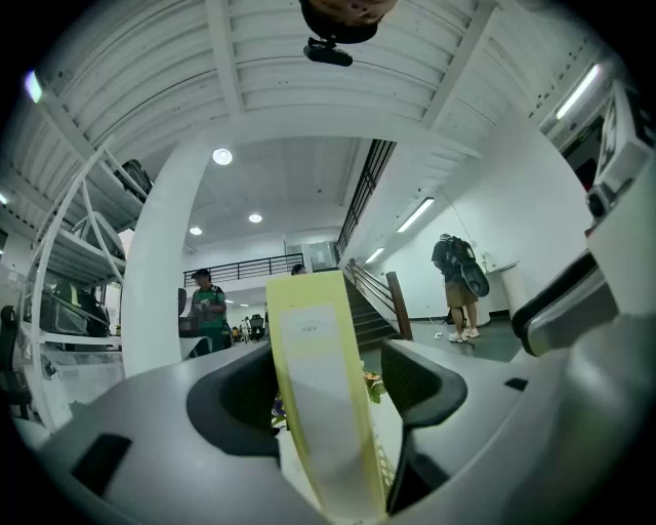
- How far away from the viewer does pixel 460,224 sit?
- 218cm
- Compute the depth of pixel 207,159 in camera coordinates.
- 106cm
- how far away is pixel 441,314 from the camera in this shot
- 294cm
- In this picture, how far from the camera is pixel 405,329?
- 236cm
